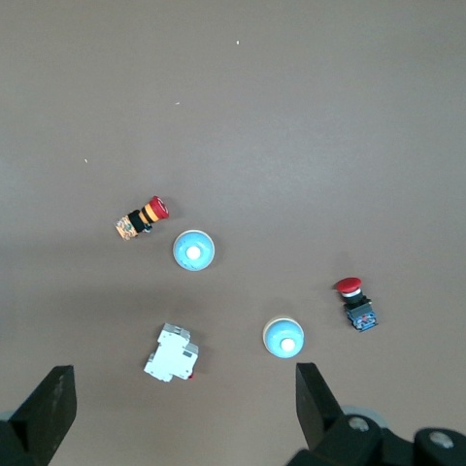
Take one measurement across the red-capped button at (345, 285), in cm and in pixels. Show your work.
True size: about 3.6 cm
Edge pixels: (336, 285), (360, 285)
Apparent size = 360 - 336 = 24 px
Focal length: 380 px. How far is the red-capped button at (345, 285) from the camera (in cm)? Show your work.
Depth = focal length * true size / apparent size = 380 * 3.6 / 24 = 57.0 cm
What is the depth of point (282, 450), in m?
0.625
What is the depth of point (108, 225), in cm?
59.0
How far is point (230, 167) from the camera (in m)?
0.578
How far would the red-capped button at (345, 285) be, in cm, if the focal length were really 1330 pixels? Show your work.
Depth = focal length * true size / apparent size = 1330 * 3.6 / 24 = 199.5 cm
